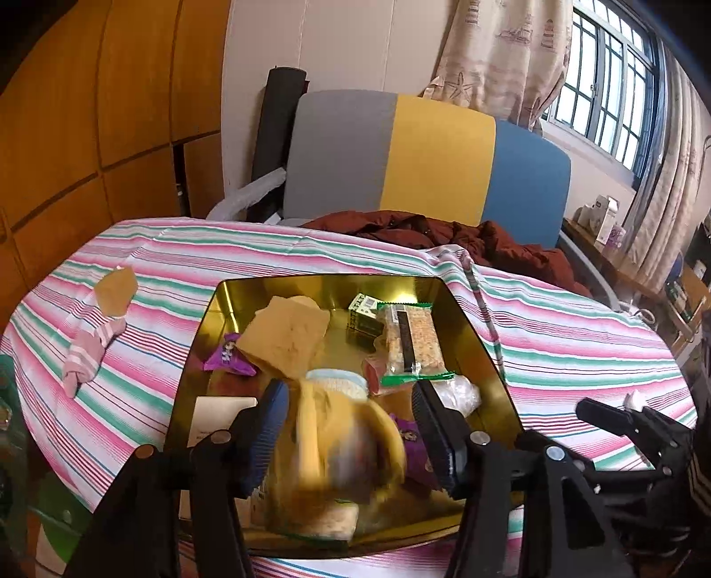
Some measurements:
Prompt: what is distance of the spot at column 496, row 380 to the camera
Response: ~21.6 cm.

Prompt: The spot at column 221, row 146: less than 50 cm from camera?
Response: No.

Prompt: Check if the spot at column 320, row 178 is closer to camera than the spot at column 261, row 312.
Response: No.

